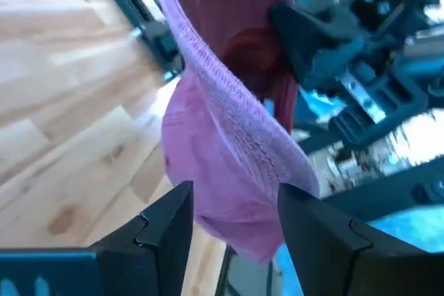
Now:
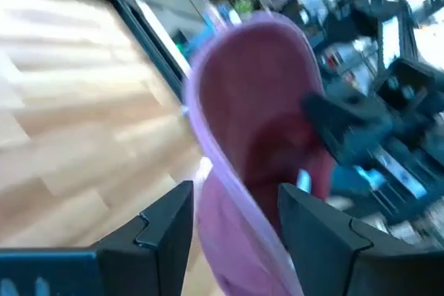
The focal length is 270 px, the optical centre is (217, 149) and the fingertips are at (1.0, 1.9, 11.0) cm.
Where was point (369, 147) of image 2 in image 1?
[336, 70]
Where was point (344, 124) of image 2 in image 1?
[314, 43]
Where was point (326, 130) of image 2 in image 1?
[295, 50]
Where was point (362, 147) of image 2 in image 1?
[329, 70]
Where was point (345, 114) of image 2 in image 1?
[316, 31]
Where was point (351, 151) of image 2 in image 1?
[317, 74]
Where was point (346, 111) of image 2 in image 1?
[318, 27]
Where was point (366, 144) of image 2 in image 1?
[333, 66]
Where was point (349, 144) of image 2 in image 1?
[316, 66]
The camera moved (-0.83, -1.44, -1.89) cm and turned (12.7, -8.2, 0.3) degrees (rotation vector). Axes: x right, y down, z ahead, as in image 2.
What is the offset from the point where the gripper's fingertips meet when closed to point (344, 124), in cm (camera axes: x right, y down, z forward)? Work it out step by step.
Same point in image 1: (314, 43)
Lens distortion: small
With the camera's turn undone = (314, 43) rotated by (-12.7, 8.2, -0.3) degrees = (352, 103)
Parallax in y = 103 − 124 = -21 px
Pixels from centre = 103 − 149 = -46 px
Depth = (focal length × move down − pixels from centre × move ahead) ÷ parallax = (270 × (-1.44) − (-46) × (-1.89)) ÷ (-21) = (-388.8 − 86.94) ÷ (-21) = -475.74 ÷ (-21) = 22.7 cm
Right of the camera = (x − centre x) × depth ÷ focal length = (344 − 217) × 22.7 ÷ 270 = 10.7 cm
Down from the camera = (y − centre y) × depth ÷ focal length = (124 − 149) × 22.7 ÷ 270 = -2.1 cm
From the fingertips = (right, down, depth) − fingertips = (10.7, -2.1, 22.7) − (1.0, 1.9, 11.0) = (9.7, -4.0, 11.7) cm
If I closed now, would that point be between the fingertips? no
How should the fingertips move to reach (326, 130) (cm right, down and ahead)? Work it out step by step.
Same point in image 1: (295, 50)
Lens distortion: small
With the camera's turn undone = (295, 50) rotated by (-12.7, 8.2, -0.3) degrees = (333, 110)
Parallax in y = 110 − 130 = -20 px
Pixels from centre = 110 − 149 = -39 px
Depth = (focal length × move down − pixels from centre × move ahead) ÷ parallax = (270 × (-1.44) − (-39) × (-1.89)) ÷ (-20) = (-388.8 − 73.71) ÷ (-20) = -462.51 ÷ (-20) = 23.1 cm
Right of the camera = (x − centre x) × depth ÷ focal length = (326 − 217) × 23.1 ÷ 270 = 9.3 cm
Down from the camera = (y − centre y) × depth ÷ focal length = (130 − 149) × 23.1 ÷ 270 = -1.6 cm
From the fingertips = (right, down, depth) − fingertips = (9.3, -1.6, 23.1) − (1.0, 1.9, 11.0) = (8.3, -3.5, 12.1) cm
If I closed now, would that point be between the fingertips? no
